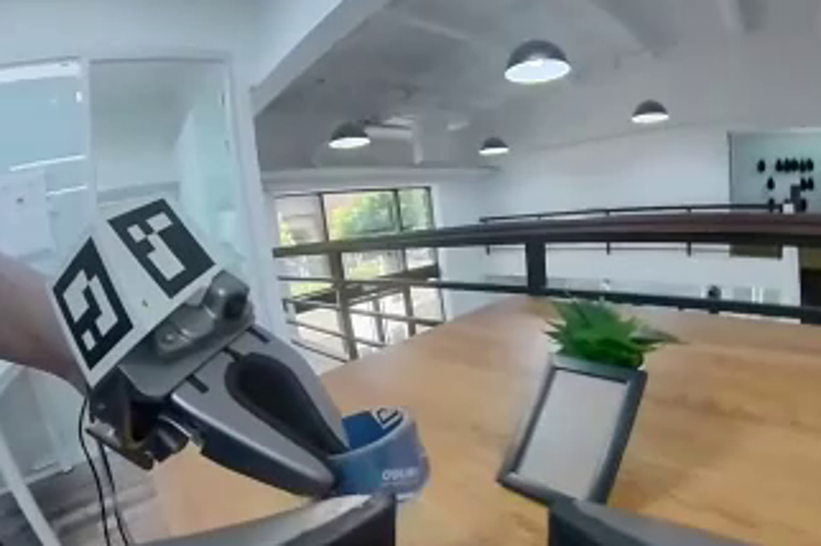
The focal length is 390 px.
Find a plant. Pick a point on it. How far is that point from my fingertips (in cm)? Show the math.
Where the fingertips would meet: pixel (444, 495), depth: about 10.7 cm
Plant: pixel (592, 330), depth: about 41.8 cm
Ahead = object depth - fingertip depth = 41.8 - 10.7 = 31.1 cm
Right of the fingertips: about 14.5 cm
Down from the fingertips: about -3.4 cm
Total distance = sqrt(ahead^2 + right^2 + down^2) = sqrt(31.1^2 + 14.5^2 + (-3.4)^2) = 34.5 cm
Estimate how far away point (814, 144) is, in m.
3.896
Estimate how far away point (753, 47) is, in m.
3.732
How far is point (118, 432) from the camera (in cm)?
16.6
